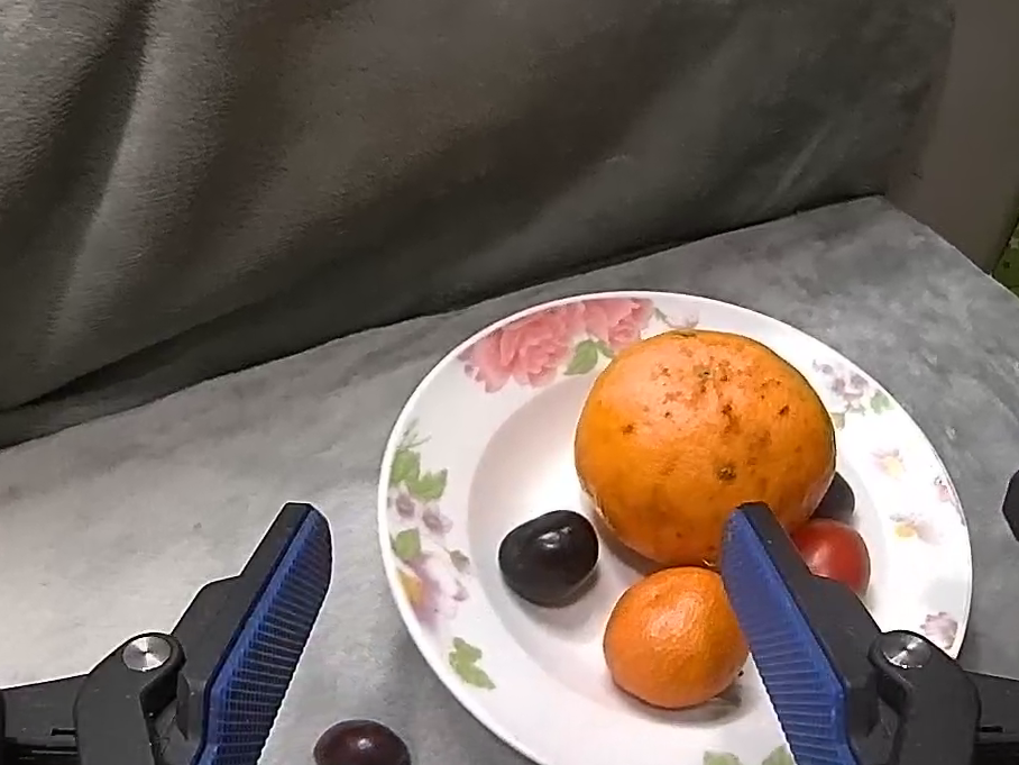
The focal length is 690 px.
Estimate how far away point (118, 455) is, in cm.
21.0
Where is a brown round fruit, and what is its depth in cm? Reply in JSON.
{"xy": [698, 426], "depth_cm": 16.9}
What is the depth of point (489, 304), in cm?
29.2
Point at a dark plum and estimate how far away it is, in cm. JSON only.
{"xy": [549, 557], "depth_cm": 17.7}
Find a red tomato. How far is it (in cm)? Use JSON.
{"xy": [835, 552], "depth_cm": 17.1}
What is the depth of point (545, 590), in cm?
17.7
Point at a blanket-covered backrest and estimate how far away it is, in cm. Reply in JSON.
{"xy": [93, 121], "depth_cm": 16.6}
